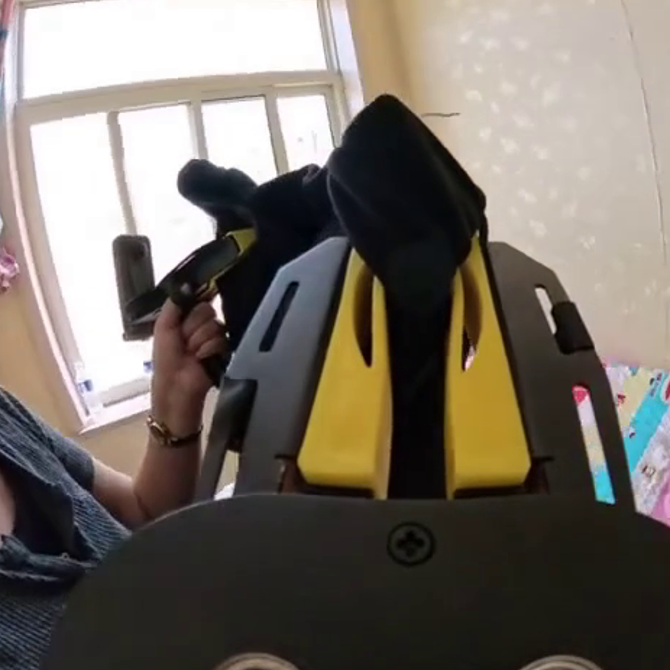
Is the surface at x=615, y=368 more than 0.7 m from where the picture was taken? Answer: Yes
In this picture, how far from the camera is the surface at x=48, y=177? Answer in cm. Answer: Maybe 157.6 cm.
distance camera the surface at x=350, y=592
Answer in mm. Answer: It's 49 mm away.
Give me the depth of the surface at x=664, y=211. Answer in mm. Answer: Roughly 1120 mm.
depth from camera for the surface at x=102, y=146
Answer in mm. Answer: It's 1667 mm away.
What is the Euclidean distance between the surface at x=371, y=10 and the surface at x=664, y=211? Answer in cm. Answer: Close to 189.3 cm.
